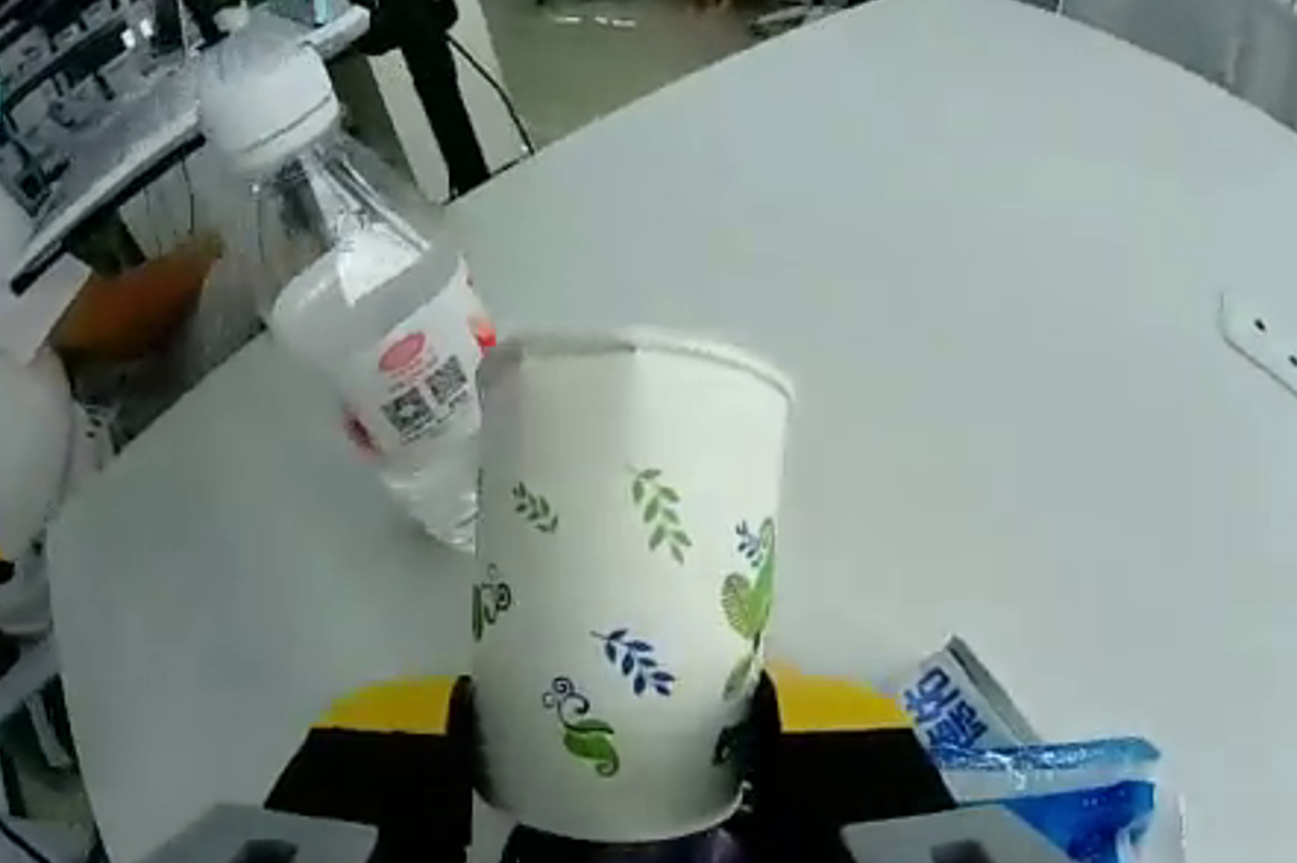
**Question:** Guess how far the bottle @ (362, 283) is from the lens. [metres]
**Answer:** 0.137 m

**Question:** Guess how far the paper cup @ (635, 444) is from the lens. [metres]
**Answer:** 0.089 m

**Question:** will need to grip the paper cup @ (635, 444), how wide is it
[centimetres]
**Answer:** 4.9 cm

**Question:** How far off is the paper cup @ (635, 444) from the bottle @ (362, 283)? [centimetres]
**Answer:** 8.4 cm

